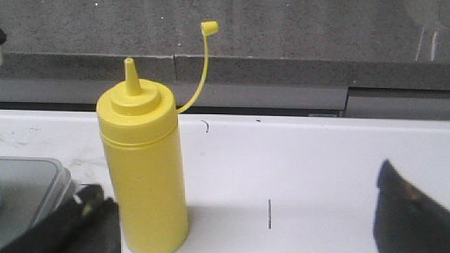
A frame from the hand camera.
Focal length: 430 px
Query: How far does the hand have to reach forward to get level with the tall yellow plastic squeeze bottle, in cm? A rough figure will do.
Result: 20 cm
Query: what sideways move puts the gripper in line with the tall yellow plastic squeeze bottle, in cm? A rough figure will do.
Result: left by 8 cm
